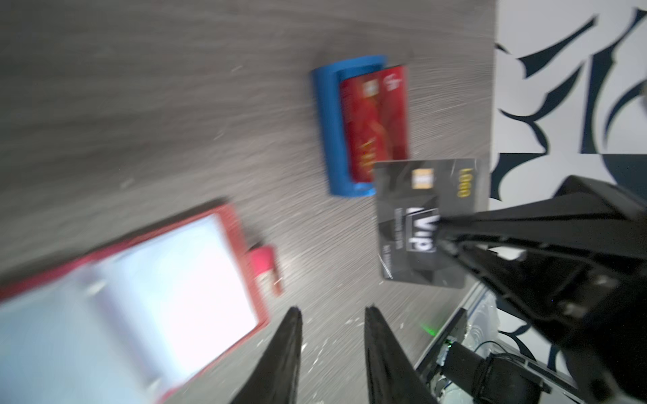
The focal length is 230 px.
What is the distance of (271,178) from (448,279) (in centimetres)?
13.8

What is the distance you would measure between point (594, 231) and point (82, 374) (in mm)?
251

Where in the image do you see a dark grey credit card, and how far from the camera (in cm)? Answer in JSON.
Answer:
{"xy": [419, 216], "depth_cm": 12.4}

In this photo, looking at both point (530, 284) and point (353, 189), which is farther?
point (353, 189)

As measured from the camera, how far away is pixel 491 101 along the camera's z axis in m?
0.469

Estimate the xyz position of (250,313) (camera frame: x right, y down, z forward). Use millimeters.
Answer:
(-60, 88, 180)

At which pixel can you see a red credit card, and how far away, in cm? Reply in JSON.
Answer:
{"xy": [371, 123], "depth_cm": 18.4}

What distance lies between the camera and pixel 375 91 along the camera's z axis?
0.580 ft

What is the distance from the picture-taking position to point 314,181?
0.676 ft

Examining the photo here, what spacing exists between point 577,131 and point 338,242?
54.0cm

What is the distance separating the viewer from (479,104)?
0.430 meters

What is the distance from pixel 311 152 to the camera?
0.201 m

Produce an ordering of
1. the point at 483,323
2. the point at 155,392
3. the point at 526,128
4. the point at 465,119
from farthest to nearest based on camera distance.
the point at 483,323 > the point at 526,128 > the point at 465,119 > the point at 155,392

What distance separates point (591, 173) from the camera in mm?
437

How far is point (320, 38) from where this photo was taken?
0.193 metres

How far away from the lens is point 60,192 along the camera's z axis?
4.37 inches

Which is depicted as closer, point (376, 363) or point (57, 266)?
point (376, 363)

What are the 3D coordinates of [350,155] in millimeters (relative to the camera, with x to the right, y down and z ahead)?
(22, -33, 197)

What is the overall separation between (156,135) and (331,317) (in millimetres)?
216
